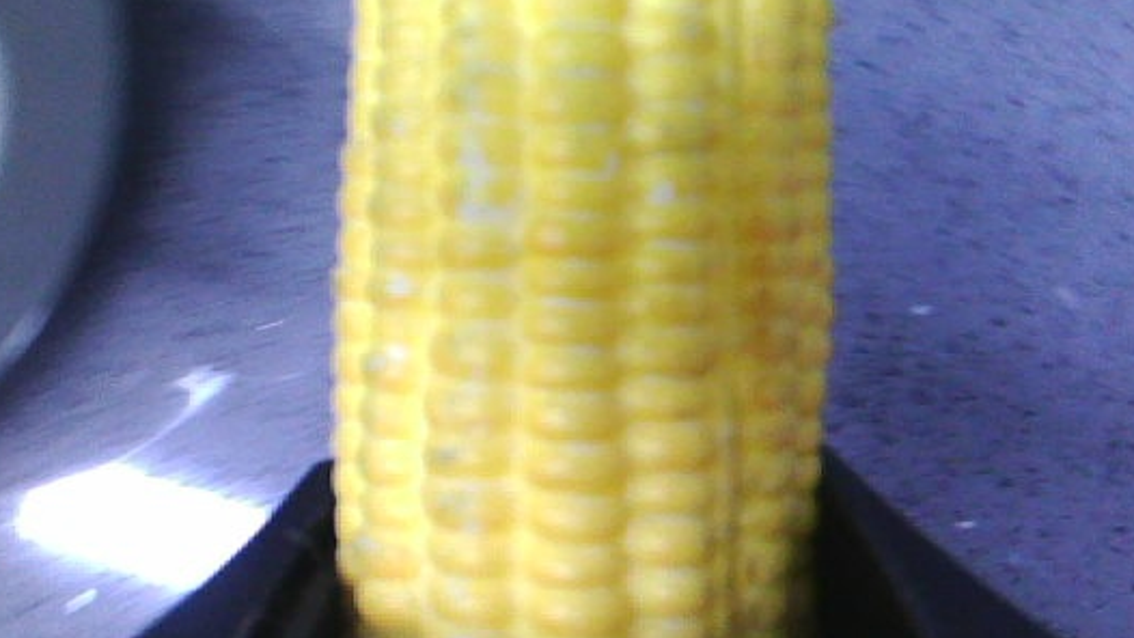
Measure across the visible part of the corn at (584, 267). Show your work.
Physical span ≈ 4.1 cm
Edge pixels: (337, 267), (831, 267)
Span in pixels = 831 − 337 = 494 px
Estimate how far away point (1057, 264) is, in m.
0.28
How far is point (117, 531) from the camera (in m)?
0.28
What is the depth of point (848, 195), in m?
0.29
